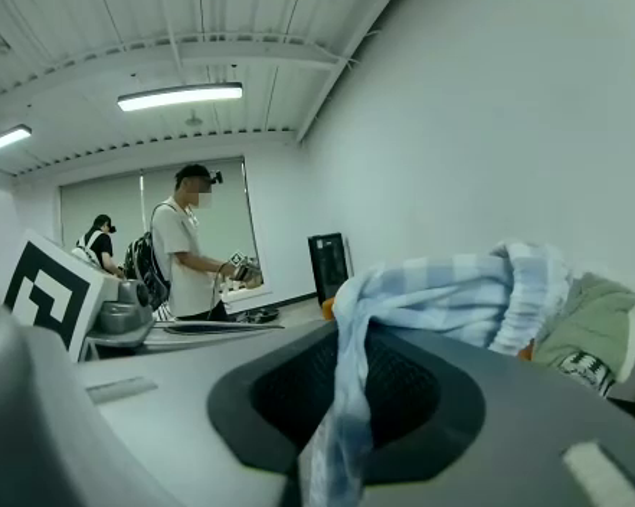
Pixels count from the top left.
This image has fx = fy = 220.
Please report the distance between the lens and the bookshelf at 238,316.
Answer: not found
Do you have the cloth in sight? Answer yes or no.
Answer: yes
